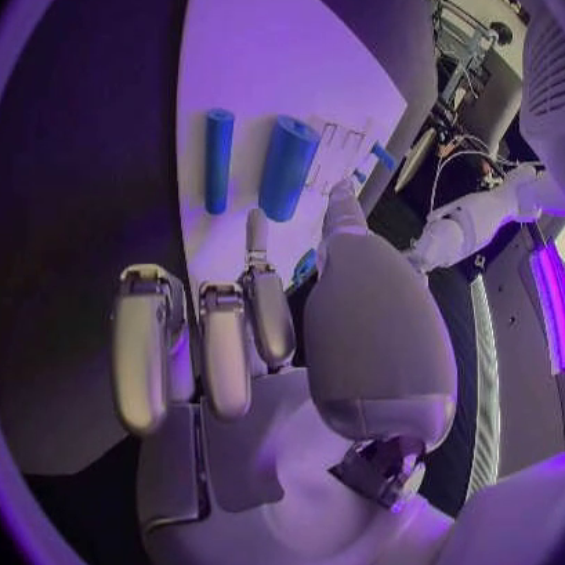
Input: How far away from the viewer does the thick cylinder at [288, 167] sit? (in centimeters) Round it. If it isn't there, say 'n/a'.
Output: 11 centimetres
